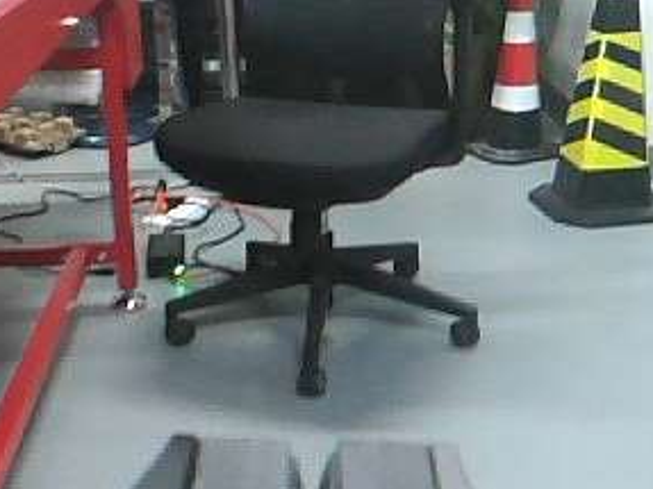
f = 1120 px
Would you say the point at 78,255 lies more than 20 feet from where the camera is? No.
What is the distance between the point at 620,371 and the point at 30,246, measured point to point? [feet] 5 feet or so.
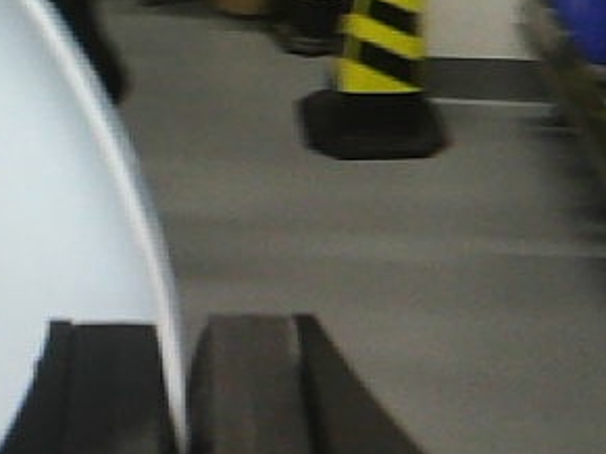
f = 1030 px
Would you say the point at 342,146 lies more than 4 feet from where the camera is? Yes.
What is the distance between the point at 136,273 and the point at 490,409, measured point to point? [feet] 5 feet or so.
